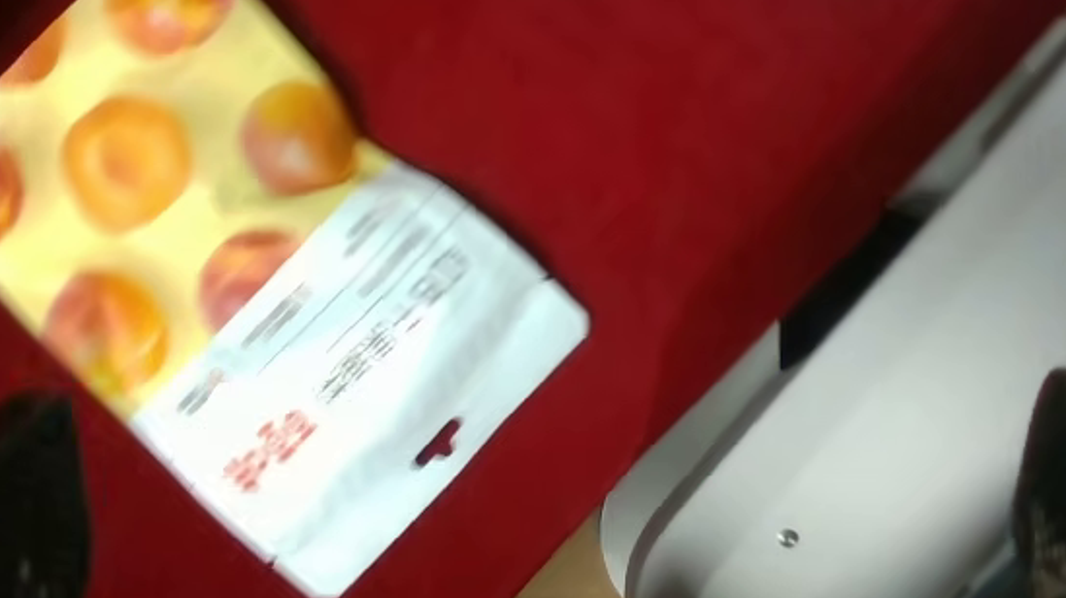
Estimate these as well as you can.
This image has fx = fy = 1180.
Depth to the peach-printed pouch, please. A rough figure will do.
409 mm

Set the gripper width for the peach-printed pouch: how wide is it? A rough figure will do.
129 mm

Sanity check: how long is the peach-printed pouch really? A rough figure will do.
215 mm

